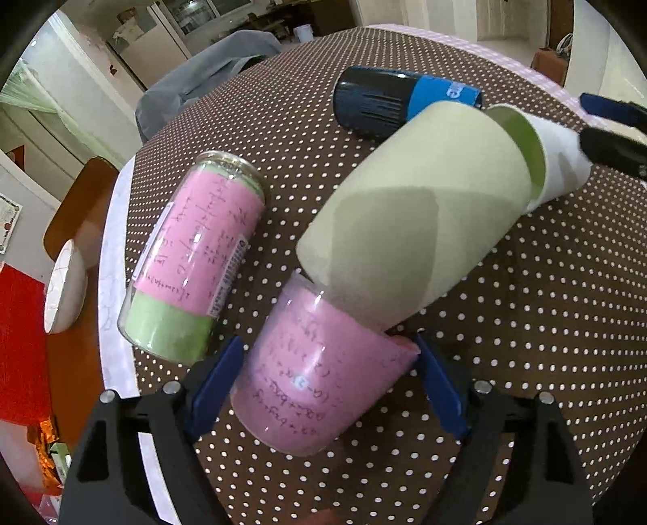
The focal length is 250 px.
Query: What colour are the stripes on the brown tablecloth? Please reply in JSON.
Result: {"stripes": false, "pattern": "dots", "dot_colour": "white"}
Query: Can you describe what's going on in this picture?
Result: A gripper with black and blue jaws is positioned over a table covered with a patterned brown cloth. Several containers lie or stand on it, including a pink cup, a pale green cylinder, and a pink-and-green jar. A room with some furniture is visible in the background.
Query: How far off is the pink cup near 323,371 from whoever took this picture? Give it in centimetres. Number only.
Result: 7.8
Query: What's the depth to the spot at pixel 353,80? Give it in centimetres. Number only.
Result: 14.5
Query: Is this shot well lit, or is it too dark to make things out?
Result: Well lit
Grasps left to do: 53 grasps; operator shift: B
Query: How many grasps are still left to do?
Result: There are 53 grasps left to do.
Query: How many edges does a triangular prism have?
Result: Nine edges
Query: What's the spatial distance between the green cup near 409,225 and the spot at pixel 195,372? Give it in centimetres. Number only.
Result: 9.4
Query: So which is further, the pink-and-green jar near 198,258 or the green cup near 409,225?
Result: pink-and-green jar
